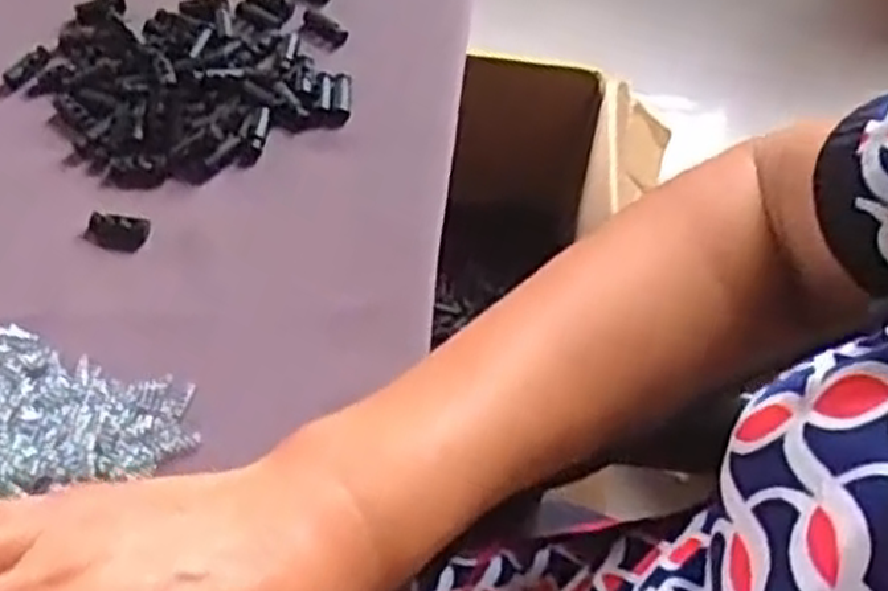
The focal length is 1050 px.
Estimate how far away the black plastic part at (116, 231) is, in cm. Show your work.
Opposite edges: (86, 227), (148, 237)
Physical span: about 2.6 cm
Apparent span = sqrt((148 - 86)^2 + (237 - 227)^2) = 63 px
Depth = focal length * physical span / apparent span = 1050 * 2.6 / 63 = 43.3 cm
